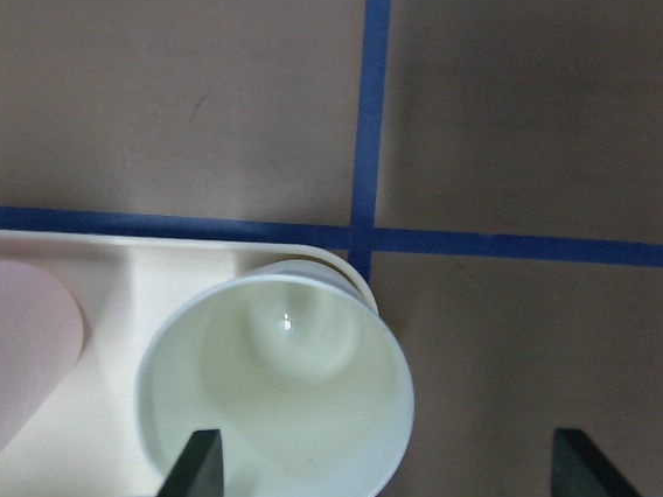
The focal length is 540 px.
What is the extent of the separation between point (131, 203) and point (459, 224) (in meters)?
0.135

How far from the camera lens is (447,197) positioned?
0.221m

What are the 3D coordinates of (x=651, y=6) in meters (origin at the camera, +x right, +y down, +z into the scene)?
(0.127, -0.096, 0.207)

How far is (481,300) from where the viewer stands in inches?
8.95

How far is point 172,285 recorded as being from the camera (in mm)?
227

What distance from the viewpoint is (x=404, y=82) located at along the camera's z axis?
0.214 m

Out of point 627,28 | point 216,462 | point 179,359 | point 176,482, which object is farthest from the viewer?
point 627,28

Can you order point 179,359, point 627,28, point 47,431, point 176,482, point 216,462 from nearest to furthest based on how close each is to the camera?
point 176,482
point 216,462
point 179,359
point 627,28
point 47,431

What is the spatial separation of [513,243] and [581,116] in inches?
2.29

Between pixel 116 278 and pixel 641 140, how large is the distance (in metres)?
0.223

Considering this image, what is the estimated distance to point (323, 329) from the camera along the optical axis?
22.8 cm

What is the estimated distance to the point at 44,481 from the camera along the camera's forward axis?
0.243 metres

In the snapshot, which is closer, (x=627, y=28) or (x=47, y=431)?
(x=627, y=28)

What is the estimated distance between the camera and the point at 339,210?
0.222m

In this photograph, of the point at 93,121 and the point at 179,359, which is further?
the point at 93,121

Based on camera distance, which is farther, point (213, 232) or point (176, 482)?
point (213, 232)

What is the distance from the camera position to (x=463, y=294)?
0.746 feet

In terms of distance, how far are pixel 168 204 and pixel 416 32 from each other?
12.1cm

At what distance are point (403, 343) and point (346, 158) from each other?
8.2 centimetres

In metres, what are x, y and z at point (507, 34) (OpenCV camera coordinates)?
(0.069, -0.085, 0.210)

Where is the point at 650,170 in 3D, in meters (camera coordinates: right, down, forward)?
(0.132, -0.032, 0.217)

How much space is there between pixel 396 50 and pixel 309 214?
0.073 meters

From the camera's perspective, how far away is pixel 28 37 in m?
0.213
